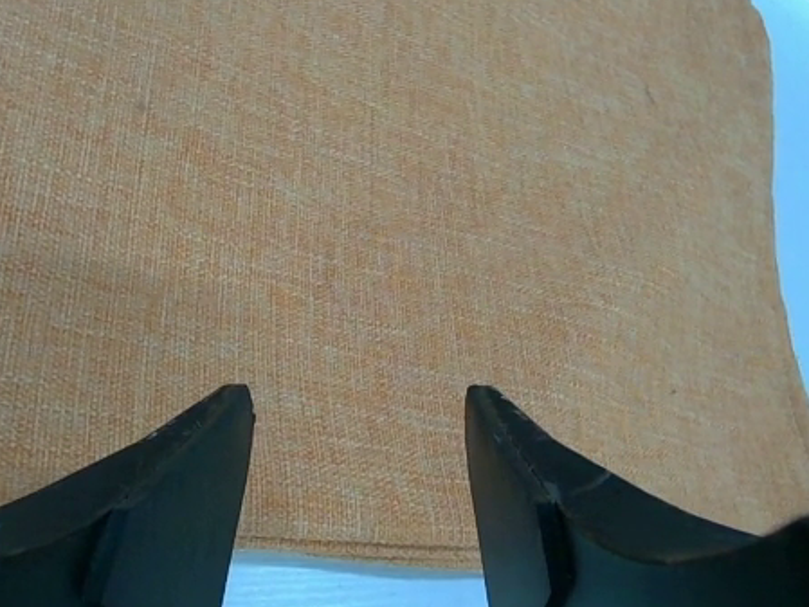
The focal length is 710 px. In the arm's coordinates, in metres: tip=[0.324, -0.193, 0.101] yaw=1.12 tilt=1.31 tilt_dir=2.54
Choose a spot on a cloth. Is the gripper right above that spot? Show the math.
Cloth: pixel (357, 152)
Going straight down, the gripper lands at: (239, 466)
Offset right in the image ≈ 0.038 m
Offset up in the image ≈ 0.128 m
Image right, in the arm's axes = (cos(yaw), sin(yaw)) = (cos(1.12), sin(1.12)) = (0.436, 0.900)
Image up, in the arm's axes = (-sin(yaw), cos(yaw)) = (-0.900, 0.436)
Move = offset right × image right + offset up × image up = 0.038 × (0.436, 0.900) + 0.128 × (-0.900, 0.436) = (-0.099, 0.090) m
New position = tip + move = (0.324, -0.193) + (-0.099, 0.090) = (0.225, -0.103) m
Distance to move = √((-0.099)² + 0.090²) = 0.134 m
Lined up (within 0.02 m)? 0.134 ≥ 0.02, so no
